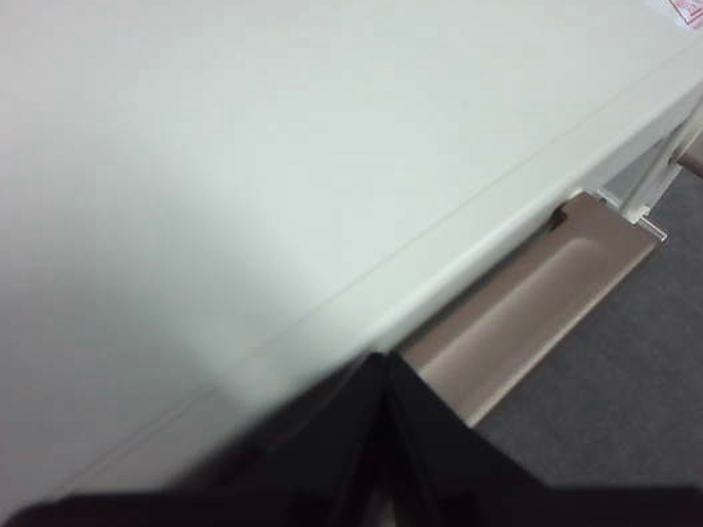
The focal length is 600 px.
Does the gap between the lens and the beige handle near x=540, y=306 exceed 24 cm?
No.
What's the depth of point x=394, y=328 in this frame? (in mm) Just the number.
136
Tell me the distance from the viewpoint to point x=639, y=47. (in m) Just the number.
0.198
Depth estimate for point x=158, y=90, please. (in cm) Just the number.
16.7
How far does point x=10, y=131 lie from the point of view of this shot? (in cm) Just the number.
15.5
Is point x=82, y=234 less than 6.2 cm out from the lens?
No.
